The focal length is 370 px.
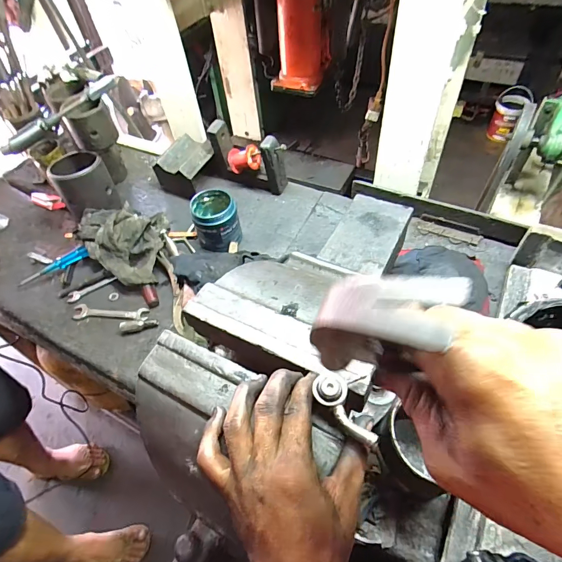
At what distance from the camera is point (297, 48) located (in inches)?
35.35

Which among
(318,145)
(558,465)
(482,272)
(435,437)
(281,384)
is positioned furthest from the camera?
(318,145)

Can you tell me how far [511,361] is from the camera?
5.70 inches

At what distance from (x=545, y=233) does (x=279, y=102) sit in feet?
7.23

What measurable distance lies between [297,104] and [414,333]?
2.54 metres

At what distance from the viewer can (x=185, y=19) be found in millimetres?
1074

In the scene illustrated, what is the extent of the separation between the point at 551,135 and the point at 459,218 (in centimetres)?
25.1

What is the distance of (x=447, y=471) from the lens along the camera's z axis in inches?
6.30

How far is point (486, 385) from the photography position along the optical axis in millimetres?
142

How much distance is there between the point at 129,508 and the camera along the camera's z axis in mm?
1237

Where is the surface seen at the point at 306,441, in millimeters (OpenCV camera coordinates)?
(18, 113, 261)

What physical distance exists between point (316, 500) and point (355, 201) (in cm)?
49.3

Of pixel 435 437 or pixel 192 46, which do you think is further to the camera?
pixel 192 46

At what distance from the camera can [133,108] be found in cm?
209.4

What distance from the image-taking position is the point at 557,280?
639mm

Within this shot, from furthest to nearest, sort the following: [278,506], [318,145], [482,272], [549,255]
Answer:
1. [318,145]
2. [482,272]
3. [549,255]
4. [278,506]

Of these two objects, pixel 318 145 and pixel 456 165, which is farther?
pixel 318 145

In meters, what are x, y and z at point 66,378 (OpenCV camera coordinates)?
(-0.660, 0.300, 1.139)

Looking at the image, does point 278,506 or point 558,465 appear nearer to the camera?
point 558,465

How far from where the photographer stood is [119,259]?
0.77 meters

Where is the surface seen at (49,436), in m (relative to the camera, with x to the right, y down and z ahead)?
(-0.893, 0.601, 1.427)

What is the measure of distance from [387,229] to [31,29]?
890 mm

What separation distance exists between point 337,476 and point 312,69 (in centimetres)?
95.3
